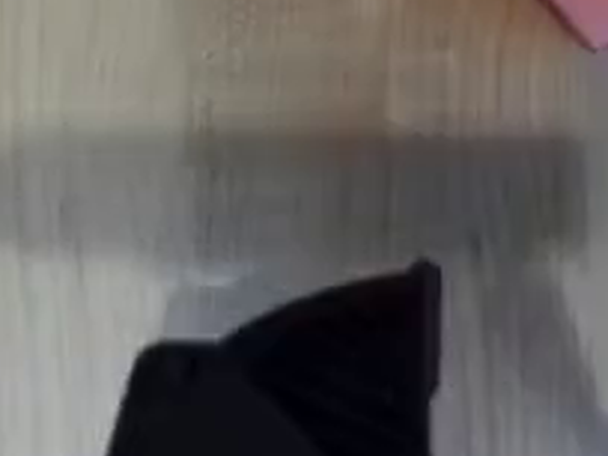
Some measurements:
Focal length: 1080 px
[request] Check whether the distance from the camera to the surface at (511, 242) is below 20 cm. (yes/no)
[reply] No.
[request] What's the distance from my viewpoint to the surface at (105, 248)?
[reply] Approx. 26.2 cm.
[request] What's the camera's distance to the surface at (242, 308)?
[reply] Approx. 26.1 cm.
